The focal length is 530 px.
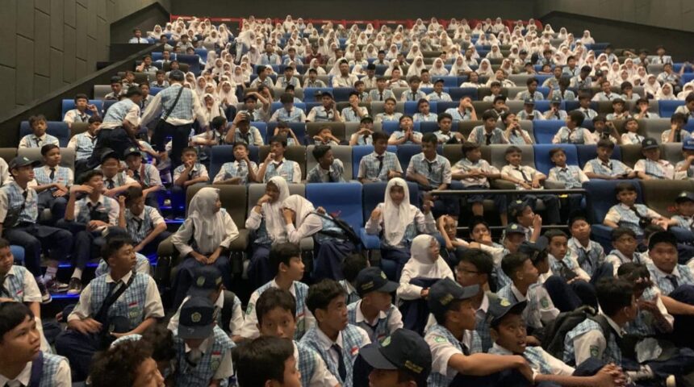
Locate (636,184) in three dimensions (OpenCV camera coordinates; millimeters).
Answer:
(2954, -95, 5363)

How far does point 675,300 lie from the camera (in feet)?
11.1

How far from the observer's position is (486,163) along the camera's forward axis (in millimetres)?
6117

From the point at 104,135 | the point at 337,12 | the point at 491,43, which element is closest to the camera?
the point at 104,135

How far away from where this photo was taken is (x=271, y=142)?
19.4ft

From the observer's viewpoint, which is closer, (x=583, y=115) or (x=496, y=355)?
(x=496, y=355)

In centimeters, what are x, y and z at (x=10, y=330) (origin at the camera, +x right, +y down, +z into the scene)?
(-136, 56, 213)

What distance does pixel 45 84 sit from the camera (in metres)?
8.75

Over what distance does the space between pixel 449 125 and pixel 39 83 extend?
6.62m

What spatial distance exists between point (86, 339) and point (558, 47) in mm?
14235

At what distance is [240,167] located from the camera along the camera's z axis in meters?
5.90

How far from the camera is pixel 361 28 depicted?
19062 mm

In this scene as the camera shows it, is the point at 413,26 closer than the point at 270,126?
No

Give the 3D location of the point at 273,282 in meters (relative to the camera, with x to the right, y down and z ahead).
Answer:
(-0.47, 0.58, 3.42)

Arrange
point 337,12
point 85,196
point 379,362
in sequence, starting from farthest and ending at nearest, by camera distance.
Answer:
point 337,12
point 85,196
point 379,362

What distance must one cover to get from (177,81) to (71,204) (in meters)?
2.41

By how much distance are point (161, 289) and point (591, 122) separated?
619 cm

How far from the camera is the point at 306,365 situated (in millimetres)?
2357

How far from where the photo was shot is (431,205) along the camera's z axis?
4766 mm

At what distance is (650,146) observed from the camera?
612 cm

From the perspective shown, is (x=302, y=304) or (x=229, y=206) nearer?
(x=302, y=304)

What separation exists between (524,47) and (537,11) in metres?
6.08

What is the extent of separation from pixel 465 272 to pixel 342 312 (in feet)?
3.51
